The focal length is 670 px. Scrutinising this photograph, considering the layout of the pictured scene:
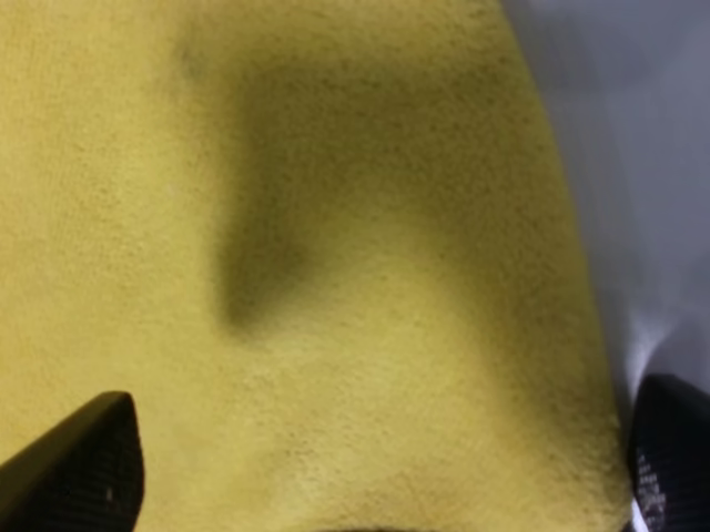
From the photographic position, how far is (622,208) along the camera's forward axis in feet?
0.372

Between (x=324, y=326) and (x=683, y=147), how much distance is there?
2.78 inches

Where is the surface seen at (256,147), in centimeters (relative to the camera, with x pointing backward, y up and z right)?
(-12.9, 2.2, -1.8)

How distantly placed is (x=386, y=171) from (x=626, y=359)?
0.053m

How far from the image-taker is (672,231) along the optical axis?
11.1 centimetres

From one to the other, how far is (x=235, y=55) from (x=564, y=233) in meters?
0.067

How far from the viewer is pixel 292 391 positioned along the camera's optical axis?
0.143m

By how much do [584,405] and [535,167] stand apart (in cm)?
4.1

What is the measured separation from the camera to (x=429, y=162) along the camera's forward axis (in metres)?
0.116

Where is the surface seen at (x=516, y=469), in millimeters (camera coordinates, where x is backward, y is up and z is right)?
(-125, -38, 30)

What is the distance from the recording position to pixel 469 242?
117 millimetres

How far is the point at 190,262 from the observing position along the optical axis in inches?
5.68

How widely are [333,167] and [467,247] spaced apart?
28 millimetres

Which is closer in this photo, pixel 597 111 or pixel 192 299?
pixel 597 111

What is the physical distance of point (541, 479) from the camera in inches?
4.86

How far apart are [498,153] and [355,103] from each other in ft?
0.087

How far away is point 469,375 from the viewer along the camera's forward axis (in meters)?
0.124

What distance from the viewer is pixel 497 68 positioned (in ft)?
0.359

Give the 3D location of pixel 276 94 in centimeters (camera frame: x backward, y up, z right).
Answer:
(-12.4, 3.1, -1.4)
